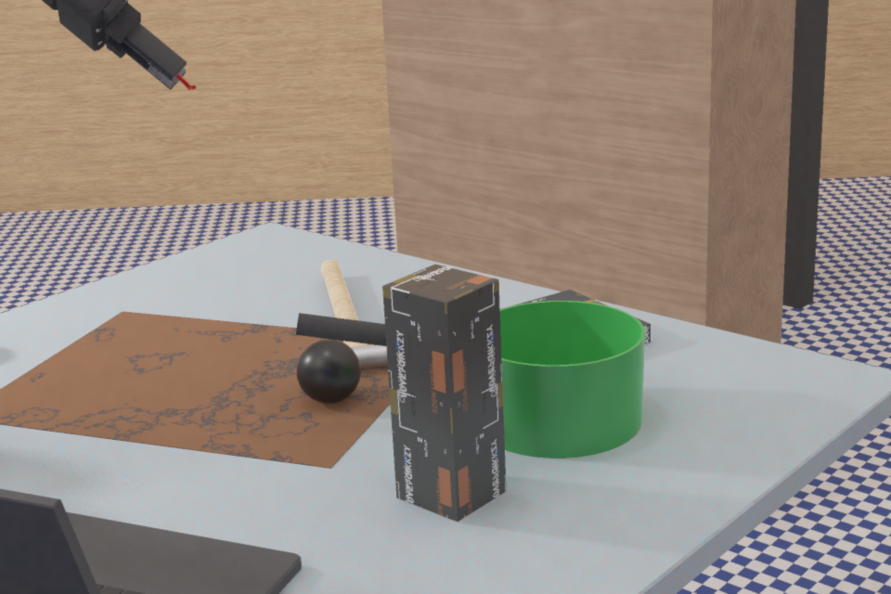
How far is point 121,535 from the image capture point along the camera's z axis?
1138 mm

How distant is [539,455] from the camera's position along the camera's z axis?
126.2 cm

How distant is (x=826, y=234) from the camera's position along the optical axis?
4308mm

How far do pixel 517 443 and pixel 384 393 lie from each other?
7.91 inches

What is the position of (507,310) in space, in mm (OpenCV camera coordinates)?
(63, 14, 1369)

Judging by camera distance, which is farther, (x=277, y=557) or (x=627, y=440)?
(x=627, y=440)

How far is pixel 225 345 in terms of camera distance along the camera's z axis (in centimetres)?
156.0

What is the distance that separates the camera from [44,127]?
4.886 meters

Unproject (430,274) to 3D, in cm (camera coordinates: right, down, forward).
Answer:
(-1.3, -1.9, 115.2)

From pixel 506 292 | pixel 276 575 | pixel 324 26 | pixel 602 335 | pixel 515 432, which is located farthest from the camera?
pixel 324 26

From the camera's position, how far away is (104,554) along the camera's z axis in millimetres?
1111

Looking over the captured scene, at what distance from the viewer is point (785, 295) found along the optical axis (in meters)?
3.724

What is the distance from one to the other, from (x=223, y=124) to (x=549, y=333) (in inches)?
144.06

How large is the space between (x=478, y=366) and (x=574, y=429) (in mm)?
160

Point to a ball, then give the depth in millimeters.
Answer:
(329, 371), 1358 millimeters

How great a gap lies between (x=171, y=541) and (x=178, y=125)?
12.829ft

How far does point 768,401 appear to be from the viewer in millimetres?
1354
